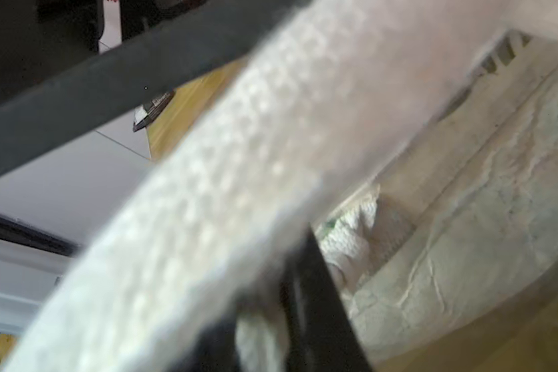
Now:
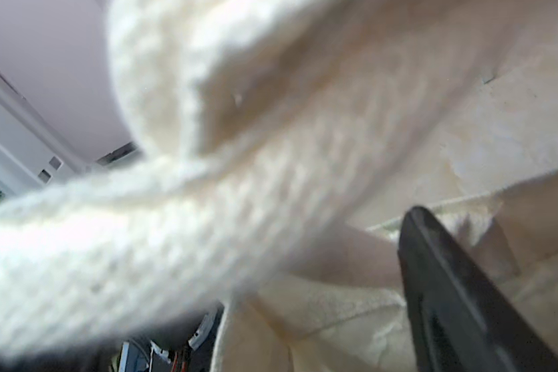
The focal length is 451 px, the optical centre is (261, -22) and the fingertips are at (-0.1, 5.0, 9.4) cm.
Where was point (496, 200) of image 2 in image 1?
[374, 185]
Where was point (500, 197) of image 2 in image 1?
[376, 181]
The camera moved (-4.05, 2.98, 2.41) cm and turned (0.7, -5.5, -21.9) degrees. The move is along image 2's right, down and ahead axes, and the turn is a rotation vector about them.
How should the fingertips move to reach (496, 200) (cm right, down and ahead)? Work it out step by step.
Same point in image 1: (374, 185)
Lens distortion: small
Corrected for the turn = (374, 185) rotated by (-0.7, 5.5, 21.9) degrees = (331, 232)
Disparity in x = 331 − 496 = -165 px
Pixels from centre = 331 − 261 = 70 px
Depth = (focal length × move right − pixels from centre × move ahead) / disparity = (451 × (-4.05) − 70 × 2.41) / (-165) = (-1826.55 − 168.7) / (-165) = -1995.25 / (-165) = 12.1 cm
Right of the camera ≈ 6.3 cm
Down from the camera ≈ 5.6 cm
Offset = (right, down, depth) − fingertips = (6.3, 5.6, 12.1) − (-0.1, 5.0, 9.4) = (6.4, 0.6, 2.7) cm
Between the fingers? no
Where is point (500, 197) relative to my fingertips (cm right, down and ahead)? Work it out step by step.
Same point in image 1: (376, 181)
Lens distortion: small
Corrected for the turn = (376, 181) rotated by (-0.7, 5.5, 21.9) degrees = (335, 229)
Disparity in x = 335 − 500 = -165 px
Pixels from centre = 335 − 261 = 74 px
Depth = (focal length × move right − pixels from centre × move ahead) / disparity = (451 × (-4.05) − 74 × 2.41) / (-165) = (-1826.55 − 178.34) / (-165) = -2004.89 / (-165) = 12.2 cm
Right of the camera ≈ 6.5 cm
Down from the camera ≈ 5.6 cm
Offset = (right, down, depth) − fingertips = (6.5, 5.6, 12.2) − (-0.1, 5.0, 9.4) = (6.6, 0.6, 2.8) cm
Between the fingers? no
